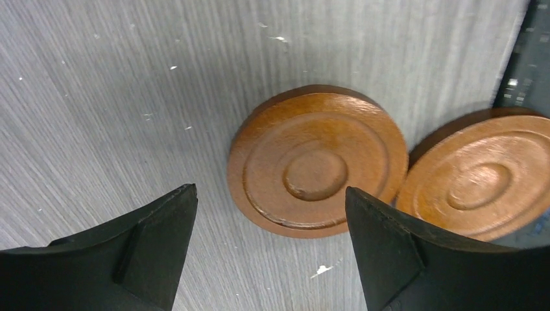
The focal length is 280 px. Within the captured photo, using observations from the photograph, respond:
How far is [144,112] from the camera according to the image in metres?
0.155

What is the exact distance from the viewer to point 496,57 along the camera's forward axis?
14.5 centimetres

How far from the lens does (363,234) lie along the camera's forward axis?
0.391ft

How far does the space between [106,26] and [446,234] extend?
162mm

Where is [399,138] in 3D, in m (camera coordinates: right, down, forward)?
(0.071, -0.011, 0.158)

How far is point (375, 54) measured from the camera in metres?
0.142

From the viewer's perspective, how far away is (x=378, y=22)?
13.3 cm

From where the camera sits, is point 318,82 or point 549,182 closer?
point 318,82

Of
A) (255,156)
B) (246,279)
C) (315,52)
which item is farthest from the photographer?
(246,279)

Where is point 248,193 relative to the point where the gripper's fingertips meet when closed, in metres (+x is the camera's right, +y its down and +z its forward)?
(-0.014, 0.005, 0.029)

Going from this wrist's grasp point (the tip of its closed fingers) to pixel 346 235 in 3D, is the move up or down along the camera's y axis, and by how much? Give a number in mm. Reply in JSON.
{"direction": "down", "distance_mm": 43}

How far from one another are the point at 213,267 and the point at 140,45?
0.583ft

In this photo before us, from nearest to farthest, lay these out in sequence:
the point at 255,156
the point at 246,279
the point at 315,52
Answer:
the point at 315,52 < the point at 255,156 < the point at 246,279

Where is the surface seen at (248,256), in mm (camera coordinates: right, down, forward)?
(-22, 81, 228)

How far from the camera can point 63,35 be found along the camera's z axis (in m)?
0.131

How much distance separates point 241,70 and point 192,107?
3.5 centimetres

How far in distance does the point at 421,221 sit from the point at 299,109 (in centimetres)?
7.9

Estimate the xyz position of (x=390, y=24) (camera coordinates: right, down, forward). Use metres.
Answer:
(0.056, -0.064, 0.134)

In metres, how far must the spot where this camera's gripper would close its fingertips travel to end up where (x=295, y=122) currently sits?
0.039

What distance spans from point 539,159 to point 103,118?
26.0 centimetres

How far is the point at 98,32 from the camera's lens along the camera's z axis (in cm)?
13.1

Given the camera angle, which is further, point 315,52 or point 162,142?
point 162,142

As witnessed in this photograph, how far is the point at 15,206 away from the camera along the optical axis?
0.189 m

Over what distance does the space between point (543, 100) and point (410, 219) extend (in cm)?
13.5

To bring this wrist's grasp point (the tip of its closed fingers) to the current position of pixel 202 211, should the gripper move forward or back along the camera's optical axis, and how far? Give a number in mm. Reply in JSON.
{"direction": "forward", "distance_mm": 49}

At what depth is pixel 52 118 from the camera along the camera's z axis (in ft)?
0.507
